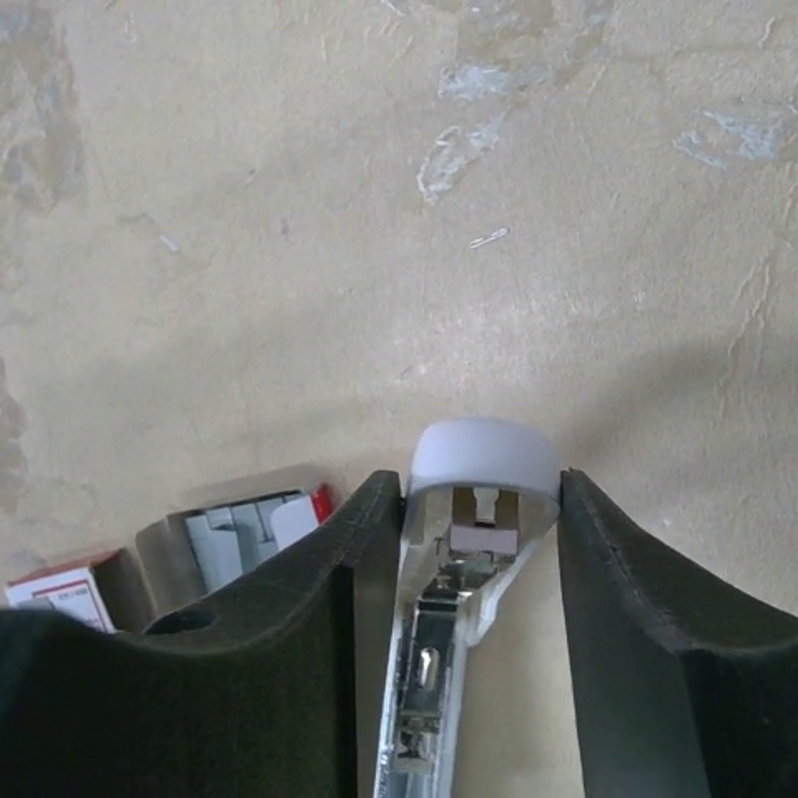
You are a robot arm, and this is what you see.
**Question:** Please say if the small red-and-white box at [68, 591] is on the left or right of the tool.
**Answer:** The answer is left.

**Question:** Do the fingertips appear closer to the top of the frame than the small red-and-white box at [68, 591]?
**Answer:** Yes.

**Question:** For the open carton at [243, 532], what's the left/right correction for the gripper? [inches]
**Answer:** Roughly 3.4 inches to the left for the open carton at [243, 532].

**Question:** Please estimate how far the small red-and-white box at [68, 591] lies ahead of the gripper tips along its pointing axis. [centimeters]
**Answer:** Still 4.5 centimeters.

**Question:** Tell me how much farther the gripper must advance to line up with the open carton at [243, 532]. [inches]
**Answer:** About 1.8 inches.

